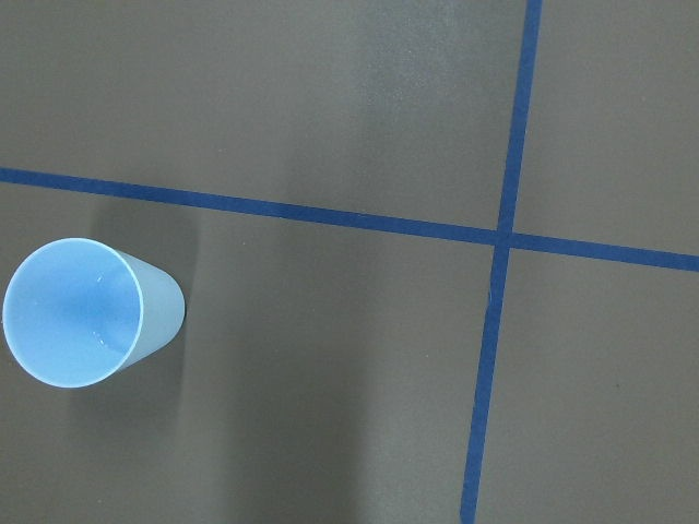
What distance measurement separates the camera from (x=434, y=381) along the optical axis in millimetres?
331

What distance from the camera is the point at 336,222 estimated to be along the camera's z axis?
338 mm

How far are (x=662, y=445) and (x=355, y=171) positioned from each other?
26.6 centimetres

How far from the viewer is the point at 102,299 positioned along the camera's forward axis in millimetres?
334

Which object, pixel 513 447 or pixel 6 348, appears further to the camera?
pixel 6 348

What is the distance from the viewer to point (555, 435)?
325 mm

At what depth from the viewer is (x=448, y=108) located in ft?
1.104

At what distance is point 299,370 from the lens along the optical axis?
1.103 ft

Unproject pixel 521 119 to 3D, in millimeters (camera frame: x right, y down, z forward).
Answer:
(114, -93, 333)

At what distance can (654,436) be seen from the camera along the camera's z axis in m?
0.321

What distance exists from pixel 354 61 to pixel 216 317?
197mm

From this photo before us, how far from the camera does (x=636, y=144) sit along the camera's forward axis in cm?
32.8

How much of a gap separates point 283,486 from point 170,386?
10.1 cm

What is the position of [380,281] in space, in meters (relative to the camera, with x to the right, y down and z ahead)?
(0.021, 0.014, 0.335)

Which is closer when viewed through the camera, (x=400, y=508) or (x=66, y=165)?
(x=400, y=508)

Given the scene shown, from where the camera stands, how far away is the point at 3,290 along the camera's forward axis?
1.149 feet

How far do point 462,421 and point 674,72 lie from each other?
268mm

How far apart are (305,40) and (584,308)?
0.847 ft

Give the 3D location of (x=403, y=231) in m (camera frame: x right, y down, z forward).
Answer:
(0.036, -0.019, 0.335)

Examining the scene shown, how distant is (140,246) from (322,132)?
147 mm

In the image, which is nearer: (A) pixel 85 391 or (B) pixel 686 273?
(B) pixel 686 273
